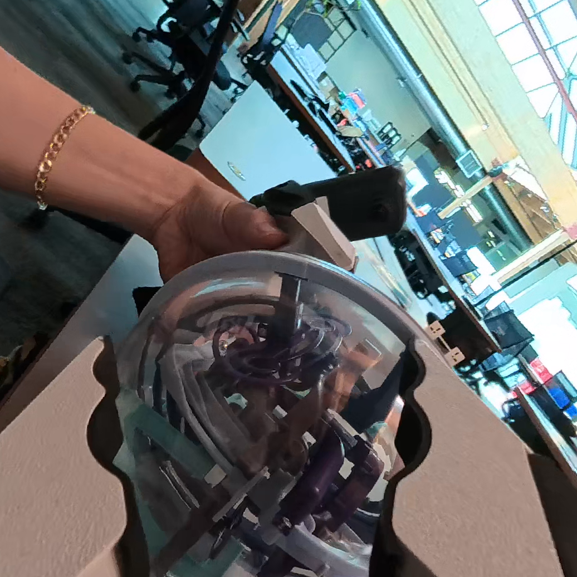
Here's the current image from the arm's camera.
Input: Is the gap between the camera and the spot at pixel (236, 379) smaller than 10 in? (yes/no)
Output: yes
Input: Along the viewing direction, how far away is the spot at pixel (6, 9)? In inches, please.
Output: 95.8 in
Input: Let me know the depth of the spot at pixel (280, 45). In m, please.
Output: 4.765 m
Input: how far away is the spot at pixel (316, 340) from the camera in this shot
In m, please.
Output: 0.151 m
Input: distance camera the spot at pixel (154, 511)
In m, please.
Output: 0.148 m
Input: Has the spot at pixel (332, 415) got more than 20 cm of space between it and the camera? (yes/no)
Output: no
